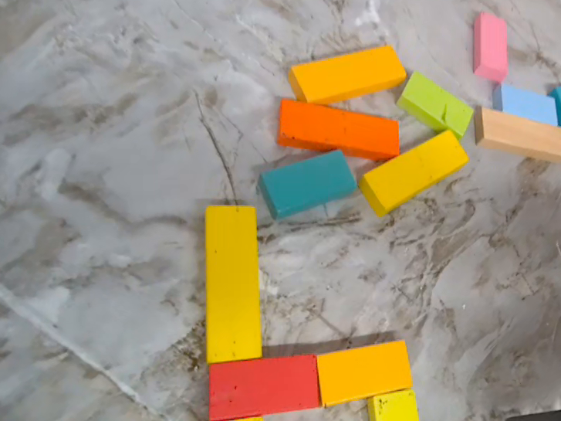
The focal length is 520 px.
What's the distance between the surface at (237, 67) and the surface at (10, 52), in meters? The segment joining the surface at (237, 67) and the surface at (10, 52) has a length of 0.129 m.
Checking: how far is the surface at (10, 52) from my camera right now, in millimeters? The surface at (10, 52) has a depth from the camera of 382 mm.
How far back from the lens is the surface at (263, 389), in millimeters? From where the picture was taken, the surface at (263, 389) is about 317 mm away.
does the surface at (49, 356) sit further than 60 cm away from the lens nope
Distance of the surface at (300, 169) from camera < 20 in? yep
